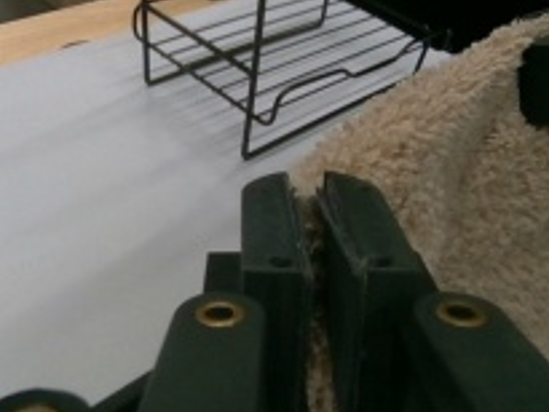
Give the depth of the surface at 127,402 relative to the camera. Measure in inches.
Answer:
Approximately 3 inches
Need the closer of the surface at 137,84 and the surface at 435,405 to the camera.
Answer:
The surface at 435,405
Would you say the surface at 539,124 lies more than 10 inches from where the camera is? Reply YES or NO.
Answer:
NO
